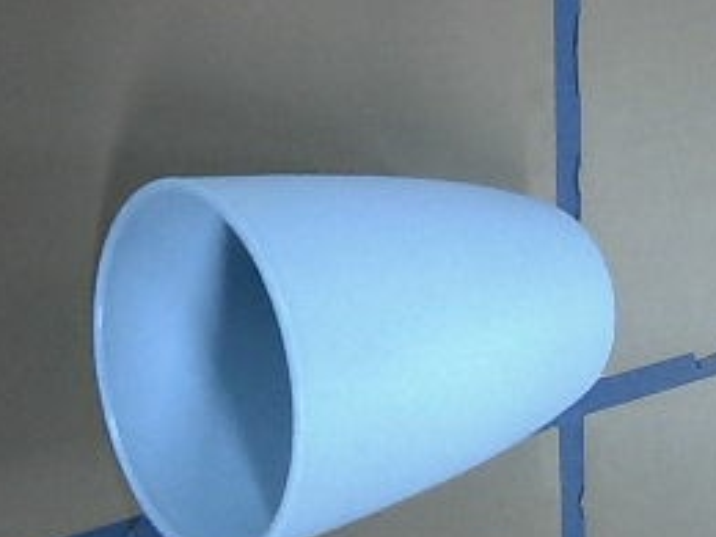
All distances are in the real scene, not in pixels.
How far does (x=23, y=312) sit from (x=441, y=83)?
0.390 ft

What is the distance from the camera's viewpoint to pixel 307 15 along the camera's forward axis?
288 millimetres

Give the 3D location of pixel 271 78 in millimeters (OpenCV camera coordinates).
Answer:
(-19, -42, 285)

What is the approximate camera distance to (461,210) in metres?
0.28

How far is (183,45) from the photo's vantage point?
270 mm

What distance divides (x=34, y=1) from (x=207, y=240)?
6.0 cm

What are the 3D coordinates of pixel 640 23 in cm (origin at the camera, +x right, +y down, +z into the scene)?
(8.1, -7.0, 36.3)

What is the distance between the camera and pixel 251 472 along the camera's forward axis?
276 millimetres

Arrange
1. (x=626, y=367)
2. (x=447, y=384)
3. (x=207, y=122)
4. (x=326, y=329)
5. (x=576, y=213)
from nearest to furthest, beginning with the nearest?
(x=326, y=329) → (x=447, y=384) → (x=207, y=122) → (x=576, y=213) → (x=626, y=367)

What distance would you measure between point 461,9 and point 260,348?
100 millimetres

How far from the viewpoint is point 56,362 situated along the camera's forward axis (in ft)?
0.86

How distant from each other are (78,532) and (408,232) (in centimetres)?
9.3

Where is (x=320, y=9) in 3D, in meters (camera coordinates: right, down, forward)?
(-0.008, -0.059, 0.290)

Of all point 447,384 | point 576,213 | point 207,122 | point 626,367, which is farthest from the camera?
point 626,367

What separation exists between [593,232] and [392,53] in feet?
0.29

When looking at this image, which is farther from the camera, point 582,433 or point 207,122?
point 582,433

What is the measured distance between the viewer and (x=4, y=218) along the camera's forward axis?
251mm

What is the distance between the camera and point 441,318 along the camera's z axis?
0.830ft

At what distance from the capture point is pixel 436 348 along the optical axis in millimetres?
250

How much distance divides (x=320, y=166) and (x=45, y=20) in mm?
73

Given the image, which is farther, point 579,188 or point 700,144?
point 700,144

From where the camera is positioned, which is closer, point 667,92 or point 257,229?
point 257,229

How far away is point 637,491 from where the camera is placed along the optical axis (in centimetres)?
38.2
